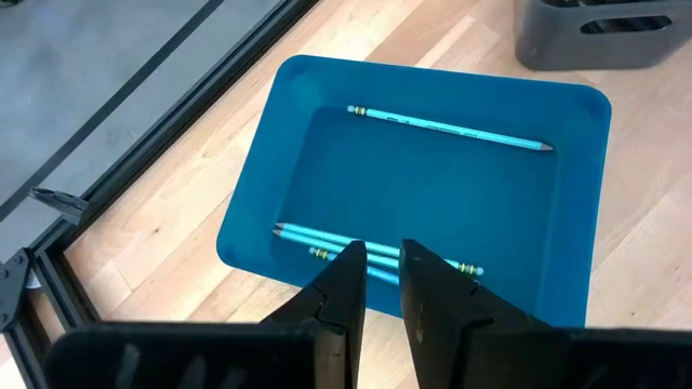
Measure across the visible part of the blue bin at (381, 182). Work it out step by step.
True span ≈ 25.6 cm
Edge pixels: (246, 164), (597, 209)
Span in pixels = √((597 - 246)² + (209 - 164)²) = 354 px
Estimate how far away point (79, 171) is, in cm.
156.0
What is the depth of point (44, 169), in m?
1.610
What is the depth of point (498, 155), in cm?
30.8
